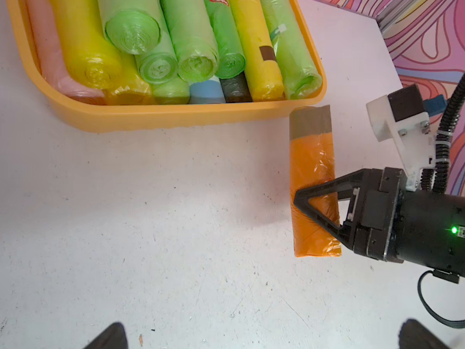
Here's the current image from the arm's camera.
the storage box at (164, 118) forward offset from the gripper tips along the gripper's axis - 21 centimeters
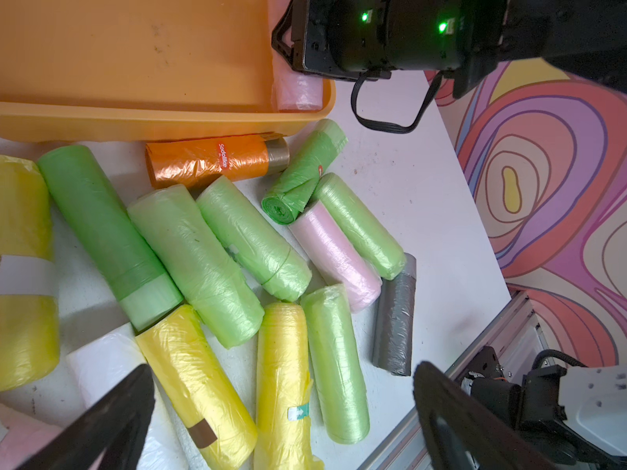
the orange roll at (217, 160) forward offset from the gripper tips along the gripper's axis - 20 centimeters
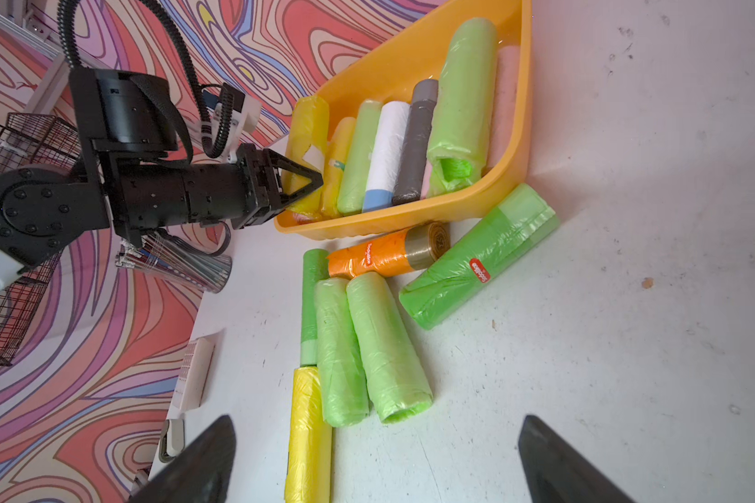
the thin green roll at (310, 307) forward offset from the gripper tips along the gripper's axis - 26 centimeters
